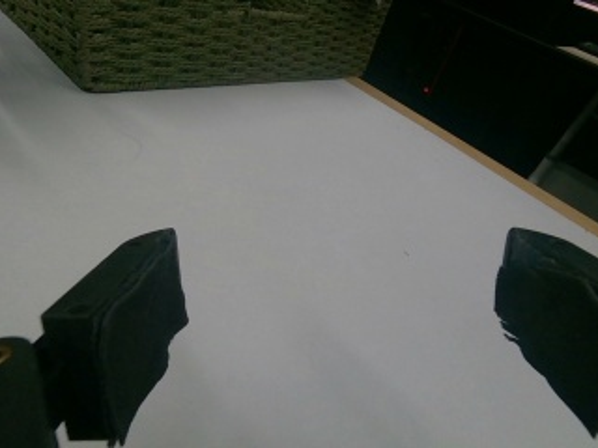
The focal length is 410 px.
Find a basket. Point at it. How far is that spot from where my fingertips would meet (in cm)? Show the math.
Where the fingertips would meet: at (336, 247), depth ≈ 11.2 cm
Basket: at (124, 43), depth ≈ 31.2 cm
Forward = object depth - fingertip depth = 31.2 - 11.2 = 20.0 cm
Right of the fingertips ≈ -14.8 cm
Down from the fingertips ≈ -14.6 cm
Total distance = sqrt(forward^2 + right^2 + down^2) = sqrt(20.0^2 + (-14.8)^2 + (-14.6)^2) = 28.8 cm
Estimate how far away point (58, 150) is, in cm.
25.1
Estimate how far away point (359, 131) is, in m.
0.415
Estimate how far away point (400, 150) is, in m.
0.411
